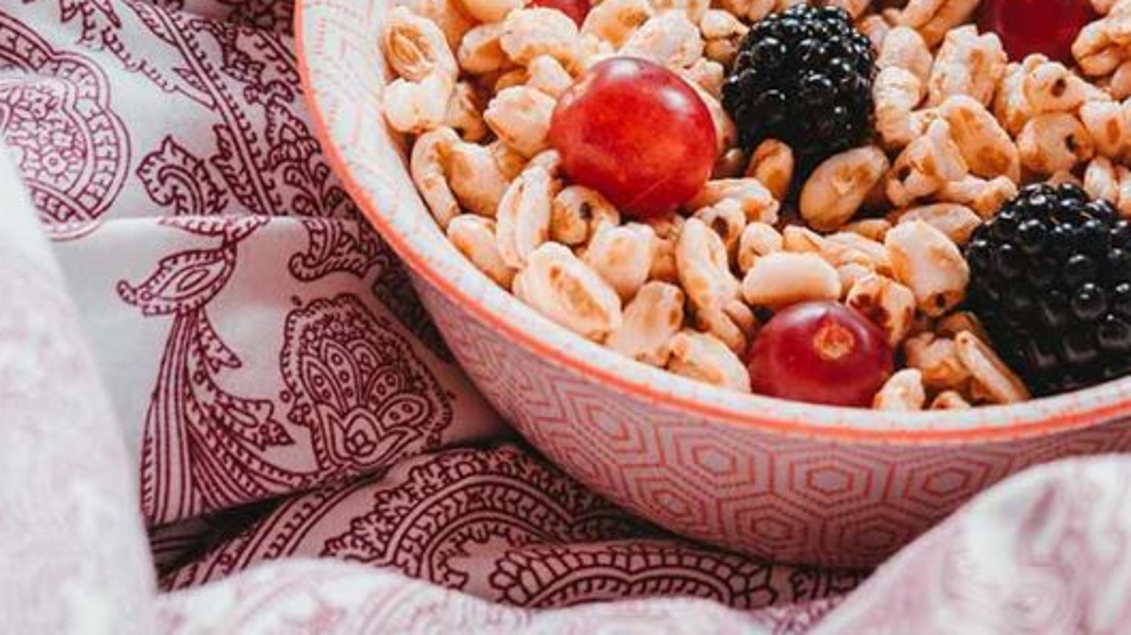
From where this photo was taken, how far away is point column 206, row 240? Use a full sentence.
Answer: The camera is separated from point column 206, row 240 by 33.4 centimeters.
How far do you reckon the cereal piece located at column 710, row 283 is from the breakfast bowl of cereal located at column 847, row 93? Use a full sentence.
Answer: The real-world distance between the cereal piece located at column 710, row 283 and the breakfast bowl of cereal located at column 847, row 93 is approximately 3.0 centimeters.
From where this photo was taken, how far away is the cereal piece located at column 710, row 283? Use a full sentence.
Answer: The cereal piece located at column 710, row 283 is at a depth of 32.3 centimeters.
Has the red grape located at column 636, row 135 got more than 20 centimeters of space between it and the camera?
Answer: yes
